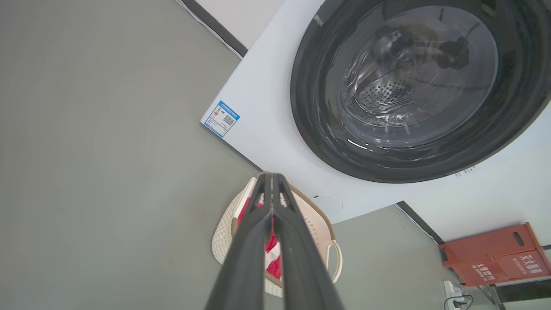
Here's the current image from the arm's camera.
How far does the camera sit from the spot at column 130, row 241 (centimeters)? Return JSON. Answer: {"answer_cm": 42.3}
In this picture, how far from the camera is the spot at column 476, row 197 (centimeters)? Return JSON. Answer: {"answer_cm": 104.4}
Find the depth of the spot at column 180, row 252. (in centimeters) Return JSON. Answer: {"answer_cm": 46.8}
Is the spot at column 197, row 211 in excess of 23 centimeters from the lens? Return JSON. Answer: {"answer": true}
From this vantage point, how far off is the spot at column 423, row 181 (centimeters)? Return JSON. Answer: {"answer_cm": 58.8}
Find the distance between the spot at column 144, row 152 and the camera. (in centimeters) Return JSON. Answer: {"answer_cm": 53.4}
